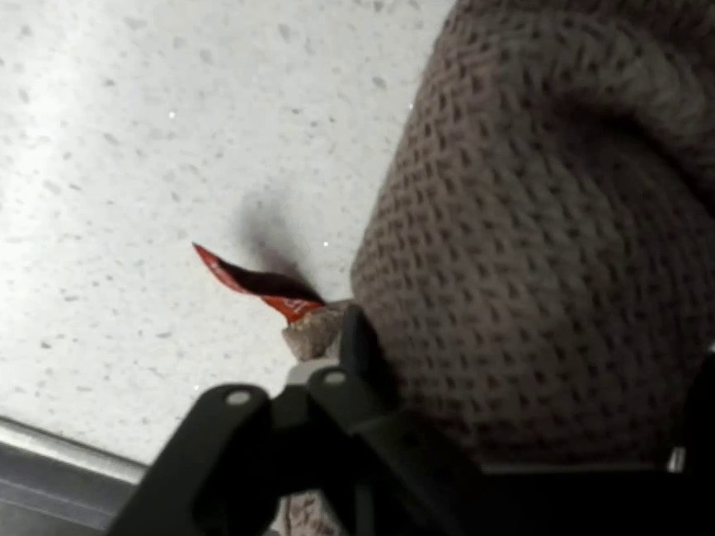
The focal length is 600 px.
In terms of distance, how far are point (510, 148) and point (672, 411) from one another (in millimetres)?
57

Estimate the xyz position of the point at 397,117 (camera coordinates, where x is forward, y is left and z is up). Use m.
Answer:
(0.150, -0.010, 0.038)

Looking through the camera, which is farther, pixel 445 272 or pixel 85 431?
pixel 85 431

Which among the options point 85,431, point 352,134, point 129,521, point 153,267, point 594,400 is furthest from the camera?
point 85,431

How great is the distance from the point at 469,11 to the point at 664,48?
3.8 cm

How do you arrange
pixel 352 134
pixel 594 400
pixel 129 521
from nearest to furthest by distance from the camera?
pixel 129 521
pixel 594 400
pixel 352 134

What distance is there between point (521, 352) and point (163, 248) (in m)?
0.107

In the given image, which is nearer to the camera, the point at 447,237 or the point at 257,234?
the point at 447,237

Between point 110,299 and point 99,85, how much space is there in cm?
6.4

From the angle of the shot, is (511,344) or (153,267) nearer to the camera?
(511,344)

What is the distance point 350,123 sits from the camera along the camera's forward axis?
0.151m

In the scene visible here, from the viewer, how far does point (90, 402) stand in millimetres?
204

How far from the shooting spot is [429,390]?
119 millimetres

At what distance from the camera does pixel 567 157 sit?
10.8 centimetres

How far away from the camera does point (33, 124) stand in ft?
0.504

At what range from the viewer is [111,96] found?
149mm

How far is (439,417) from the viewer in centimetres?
11.7

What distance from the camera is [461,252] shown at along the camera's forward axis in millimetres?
114

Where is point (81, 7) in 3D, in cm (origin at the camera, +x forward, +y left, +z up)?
(13.9, 6.2, 5.9)

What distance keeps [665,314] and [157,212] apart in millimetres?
127

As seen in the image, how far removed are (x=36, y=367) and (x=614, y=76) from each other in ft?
0.609

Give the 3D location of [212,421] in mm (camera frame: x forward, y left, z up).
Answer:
(106, 25, -27)

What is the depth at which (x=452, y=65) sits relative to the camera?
0.118 meters
